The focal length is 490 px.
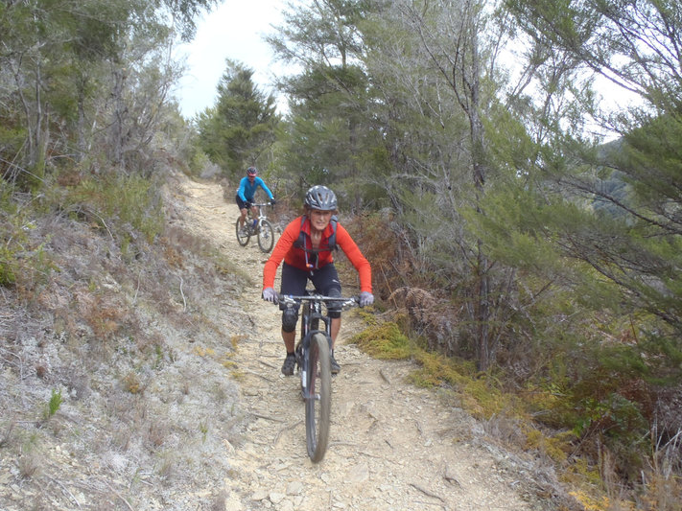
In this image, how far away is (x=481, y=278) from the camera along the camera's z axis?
6.22m

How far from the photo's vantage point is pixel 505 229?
16.3 ft

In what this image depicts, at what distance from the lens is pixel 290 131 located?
18679mm

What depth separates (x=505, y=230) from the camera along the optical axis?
496 centimetres

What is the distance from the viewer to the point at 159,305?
21.3 feet

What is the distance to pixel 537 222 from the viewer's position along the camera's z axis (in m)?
4.84

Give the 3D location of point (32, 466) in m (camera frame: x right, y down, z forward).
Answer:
(-1.83, 1.25, 2.87)

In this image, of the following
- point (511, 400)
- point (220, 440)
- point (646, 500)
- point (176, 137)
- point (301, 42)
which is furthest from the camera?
point (176, 137)

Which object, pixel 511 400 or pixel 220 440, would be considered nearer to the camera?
pixel 220 440

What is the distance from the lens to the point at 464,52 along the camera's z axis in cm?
610

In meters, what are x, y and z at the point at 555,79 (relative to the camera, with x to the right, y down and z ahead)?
(2.46, -2.02, 5.77)

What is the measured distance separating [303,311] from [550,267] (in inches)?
96.0

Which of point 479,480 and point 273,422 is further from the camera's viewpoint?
point 273,422

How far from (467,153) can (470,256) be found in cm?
141

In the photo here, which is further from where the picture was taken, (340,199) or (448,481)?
(340,199)

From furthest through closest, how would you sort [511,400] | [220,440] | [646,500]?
1. [511,400]
2. [220,440]
3. [646,500]

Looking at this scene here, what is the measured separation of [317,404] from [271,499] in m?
1.31

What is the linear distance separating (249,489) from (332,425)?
1315 millimetres

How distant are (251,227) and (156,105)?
161 inches

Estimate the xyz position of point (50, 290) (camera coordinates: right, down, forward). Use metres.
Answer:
(-2.82, 0.35, 4.73)

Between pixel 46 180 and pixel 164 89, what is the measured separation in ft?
22.7

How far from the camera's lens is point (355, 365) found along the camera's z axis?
660 centimetres

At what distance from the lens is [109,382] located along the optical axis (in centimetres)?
436
